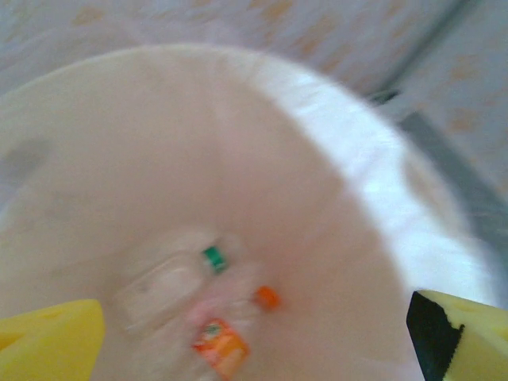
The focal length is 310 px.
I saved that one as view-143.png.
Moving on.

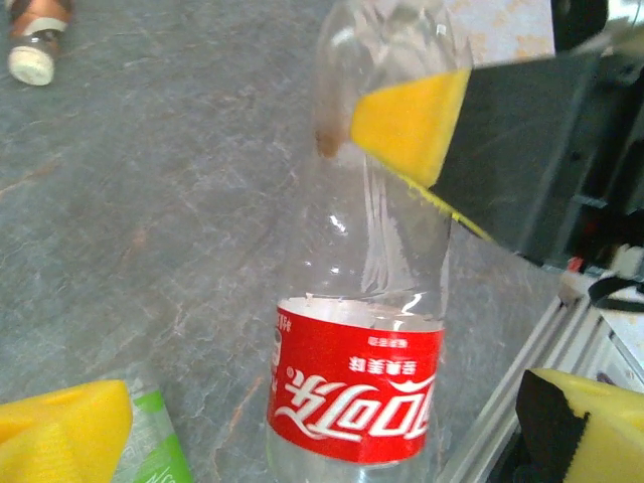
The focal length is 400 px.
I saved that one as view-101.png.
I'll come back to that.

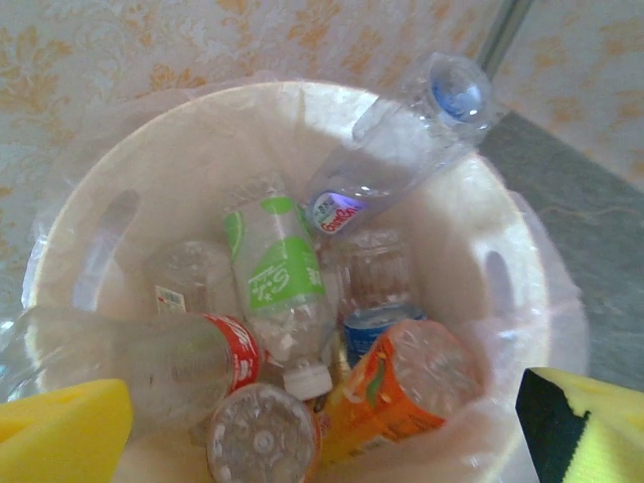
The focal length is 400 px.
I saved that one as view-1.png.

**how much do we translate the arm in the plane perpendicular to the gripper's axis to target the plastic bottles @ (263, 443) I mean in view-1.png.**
29 millimeters left; 102 millimeters down

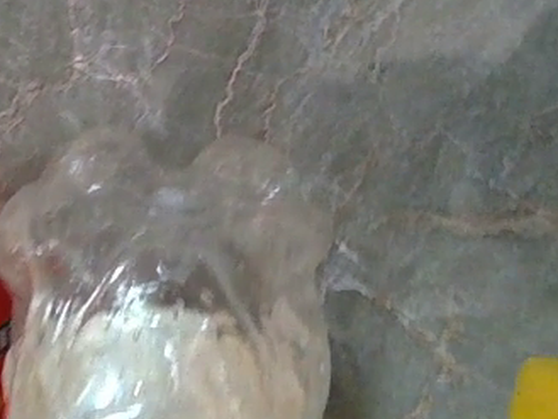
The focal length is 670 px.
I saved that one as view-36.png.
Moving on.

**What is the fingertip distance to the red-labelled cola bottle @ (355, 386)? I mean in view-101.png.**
Roughly 42 millimeters

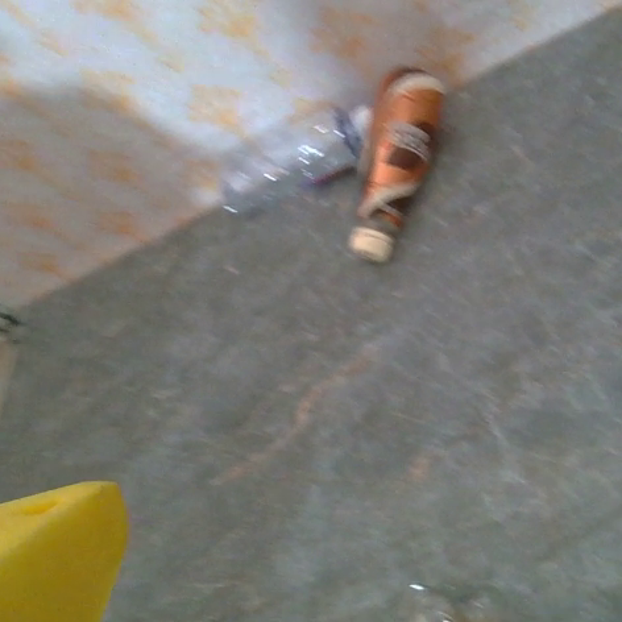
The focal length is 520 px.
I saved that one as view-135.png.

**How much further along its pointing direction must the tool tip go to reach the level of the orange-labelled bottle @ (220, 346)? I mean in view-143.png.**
Roughly 164 millimeters

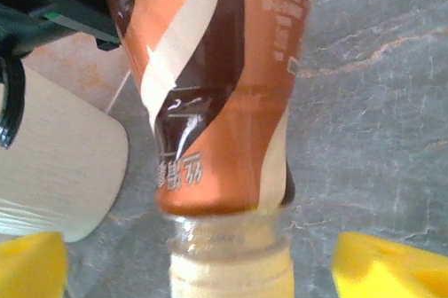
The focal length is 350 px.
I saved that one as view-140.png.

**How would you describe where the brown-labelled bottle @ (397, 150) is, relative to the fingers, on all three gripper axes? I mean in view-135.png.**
14 millimeters right; 6 millimeters up; 370 millimeters forward

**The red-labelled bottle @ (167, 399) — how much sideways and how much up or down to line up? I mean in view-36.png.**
7 millimeters left; 4 millimeters down

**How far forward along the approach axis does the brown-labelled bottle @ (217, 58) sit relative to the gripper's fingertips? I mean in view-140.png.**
Roughly 6 millimeters

